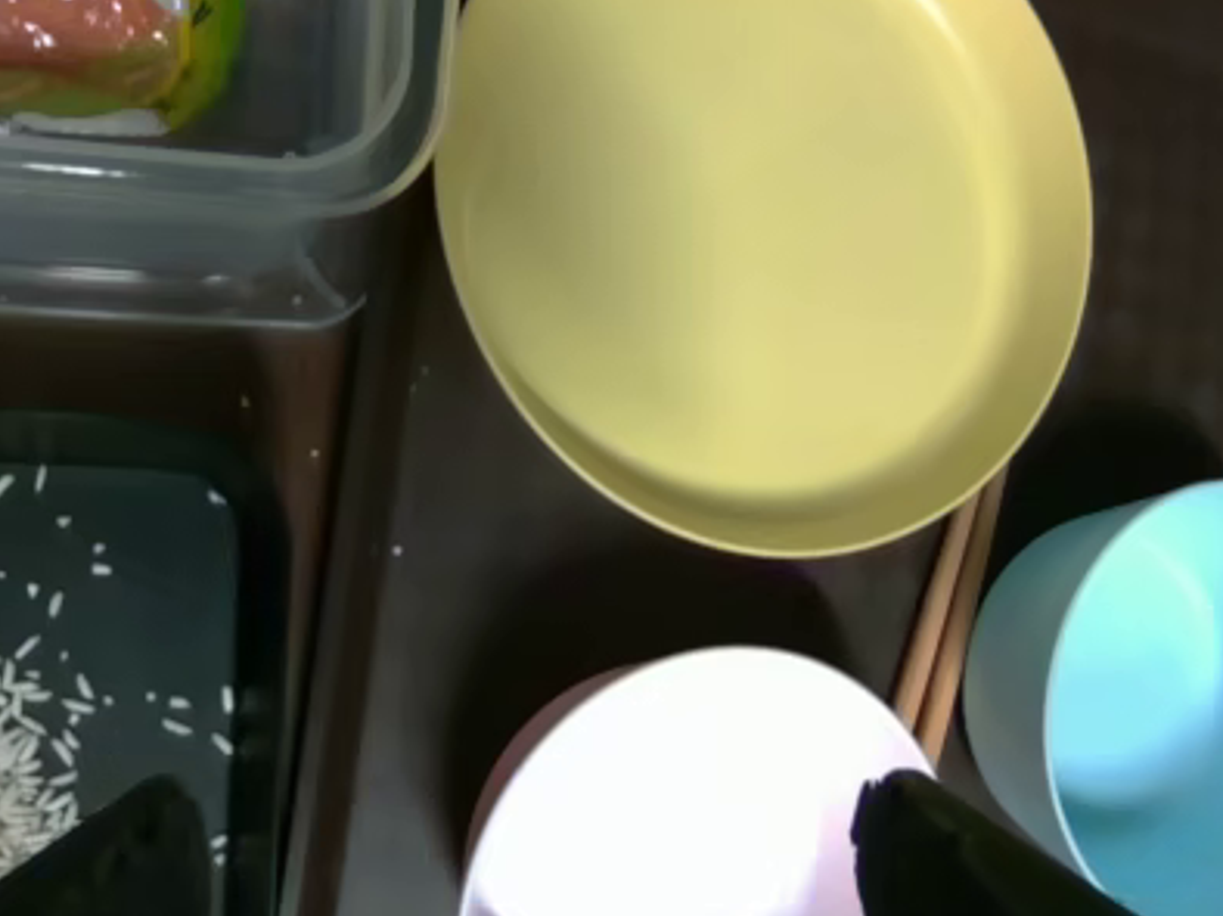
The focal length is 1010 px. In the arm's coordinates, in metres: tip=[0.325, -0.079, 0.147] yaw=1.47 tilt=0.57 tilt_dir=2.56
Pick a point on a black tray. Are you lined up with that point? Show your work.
Black tray: at (169, 628)
Going straight down, the gripper lands at: (338, 637)
Gap right in the picture ~ -0.039 m
Gap up in the picture ~ 0.003 m
Picture right, in the arm's axes = (cos(yaw), sin(yaw)) = (cos(1.47), sin(1.47)) = (0.101, 0.995)
Picture up, in the arm's axes = (-sin(yaw), cos(yaw)) = (-0.995, 0.101)
Move = gap right * picture right + gap up * picture up = -0.039 * (0.101, 0.995) + 0.003 * (-0.995, 0.101) = (-0.007, -0.039) m
Goal = tip + move = (0.325, -0.079) + (-0.007, -0.039) = (0.318, -0.118) m
Distance to move = sqrt((-0.007)**2 + (-0.039)**2) = 0.040 m
Lined up (within 0.02 m)? 0.040 >= 0.02, so no
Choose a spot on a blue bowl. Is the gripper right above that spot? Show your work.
Blue bowl: at (1184, 656)
Going straight down, the gripper lands at: (338, 637)
Gap right in the picture ~ 0.252 m
Gap up in the picture ~ -0.011 m
Picture right, in the arm's axes = (cos(yaw), sin(yaw)) = (cos(1.47), sin(1.47)) = (0.101, 0.995)
Picture up, in the arm's axes = (-sin(yaw), cos(yaw)) = (-0.995, 0.101)
Move = gap right * picture right + gap up * picture up = 0.252 * (0.101, 0.995) + (-0.011) * (-0.995, 0.101) = (0.036, 0.250) m
Goal = tip + move = (0.325, -0.079) + (0.036, 0.250) = (0.361, 0.171) m
Distance to move = sqrt(0.036**2 + 0.250**2) = 0.253 m
Lined up (within 0.02 m)? 0.253 >= 0.02, so no
